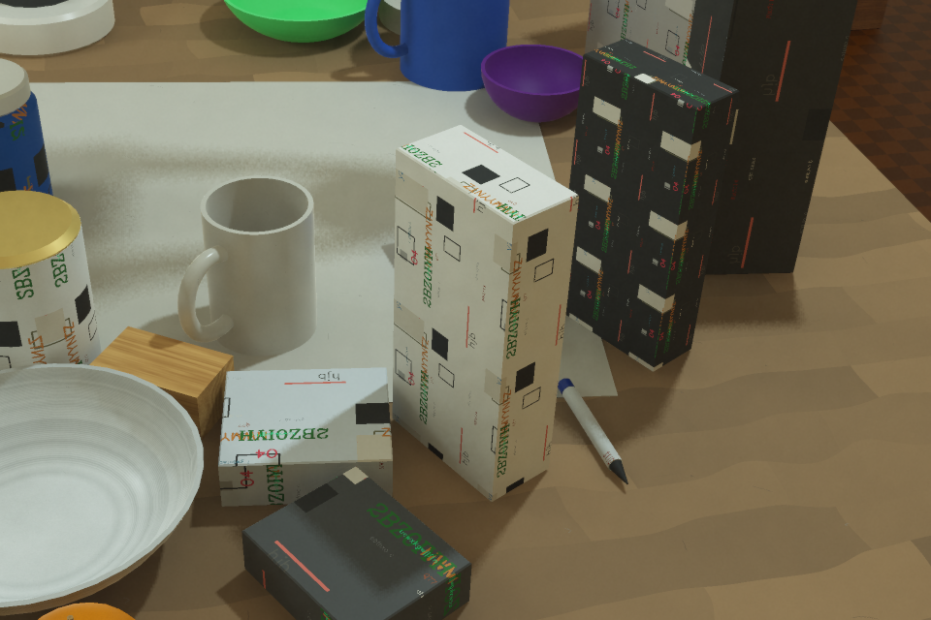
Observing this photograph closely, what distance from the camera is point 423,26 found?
1050mm

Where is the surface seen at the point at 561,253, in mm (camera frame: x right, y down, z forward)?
(47, -27, 622)

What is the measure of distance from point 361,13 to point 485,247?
1.840 ft

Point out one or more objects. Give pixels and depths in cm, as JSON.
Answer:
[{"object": "box", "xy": [645, 197], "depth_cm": 73.4}, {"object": "bowl", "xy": [533, 77], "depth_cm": 107.4}]

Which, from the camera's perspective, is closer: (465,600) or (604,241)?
(465,600)

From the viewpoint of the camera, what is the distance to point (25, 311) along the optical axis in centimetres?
68.3

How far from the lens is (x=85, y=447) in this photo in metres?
0.699

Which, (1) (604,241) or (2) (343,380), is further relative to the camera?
(1) (604,241)

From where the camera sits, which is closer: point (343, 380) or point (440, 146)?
point (440, 146)

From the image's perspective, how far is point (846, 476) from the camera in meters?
0.721

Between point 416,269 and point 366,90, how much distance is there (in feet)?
1.452

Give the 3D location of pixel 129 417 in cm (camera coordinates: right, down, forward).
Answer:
(-18.2, 5.8, 69.8)

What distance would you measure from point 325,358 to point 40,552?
0.210m

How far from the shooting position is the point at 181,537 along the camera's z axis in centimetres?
66.2

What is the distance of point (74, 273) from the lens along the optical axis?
69.5cm

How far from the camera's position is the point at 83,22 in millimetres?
1096

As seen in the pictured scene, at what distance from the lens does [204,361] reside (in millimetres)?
727

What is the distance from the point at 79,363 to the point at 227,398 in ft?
0.297
